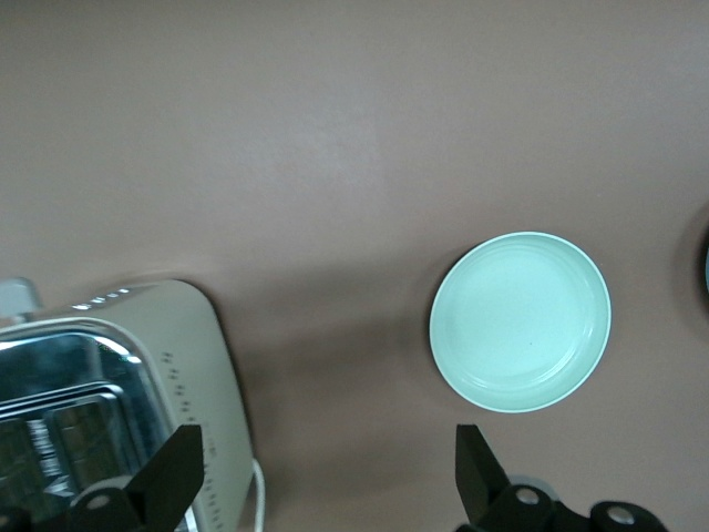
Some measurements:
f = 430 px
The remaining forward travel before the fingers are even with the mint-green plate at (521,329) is 30.8 centimeters.
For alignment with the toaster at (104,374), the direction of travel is left.
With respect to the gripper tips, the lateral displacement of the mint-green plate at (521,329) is 19.0 centimeters to the right.
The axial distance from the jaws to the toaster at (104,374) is 10.7 centimeters.
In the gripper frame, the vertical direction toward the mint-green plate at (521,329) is down.
